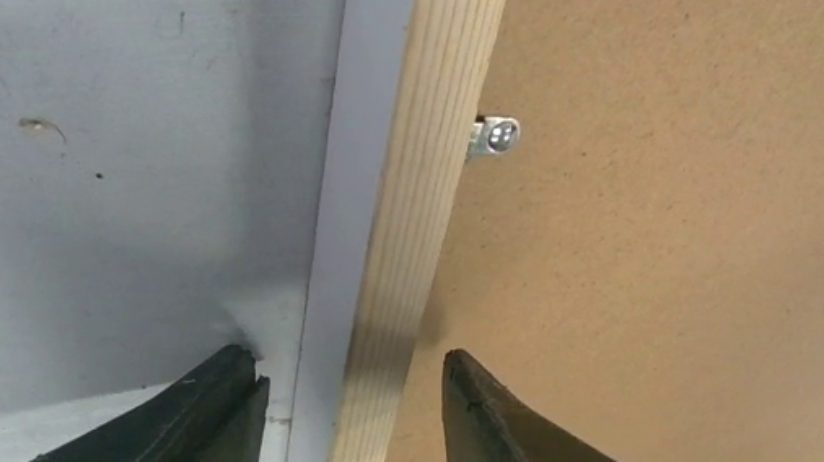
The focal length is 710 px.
**Quick check: fingertips to the hardboard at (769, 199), along the approach axis, how far? (Unit: inches) Format: JSON**
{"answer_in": 1.9}

**Quick check: fingertips to the small metal clip, along the approach axis, how far? (Unit: inches) Format: JSON**
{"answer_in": 0.8}

**Which side would I find the small metal clip on relative to my fingers, left or right? Format: JSON**
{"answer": "right"}

